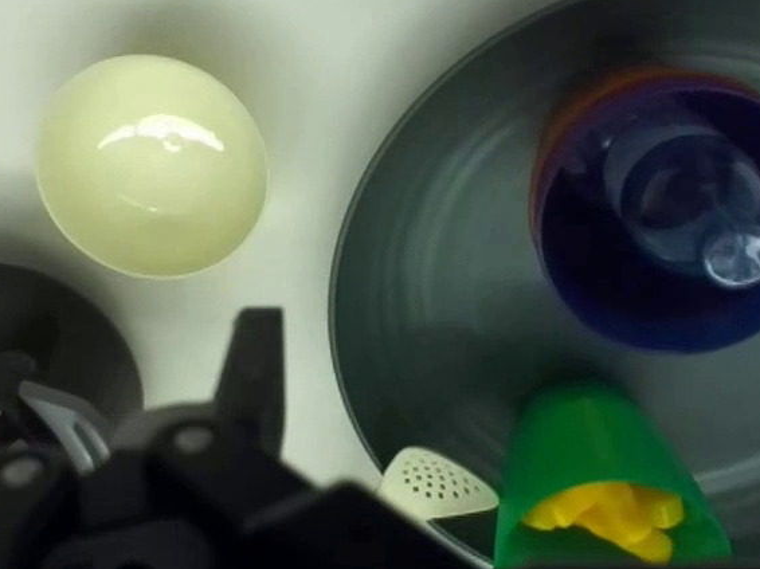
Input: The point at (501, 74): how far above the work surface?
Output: 1.6 centimeters
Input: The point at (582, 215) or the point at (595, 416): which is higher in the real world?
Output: the point at (582, 215)
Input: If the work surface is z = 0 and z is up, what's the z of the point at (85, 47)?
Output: 0.0 centimeters
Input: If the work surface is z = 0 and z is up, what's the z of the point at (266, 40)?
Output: 0.0 centimeters
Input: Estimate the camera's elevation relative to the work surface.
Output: 35.7 centimeters
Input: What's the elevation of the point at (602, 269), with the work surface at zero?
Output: 9.5 centimeters
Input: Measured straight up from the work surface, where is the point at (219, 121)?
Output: 2.5 centimeters
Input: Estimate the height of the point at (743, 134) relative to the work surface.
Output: 9.2 centimeters
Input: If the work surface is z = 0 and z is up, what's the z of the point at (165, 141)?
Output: 1.9 centimeters
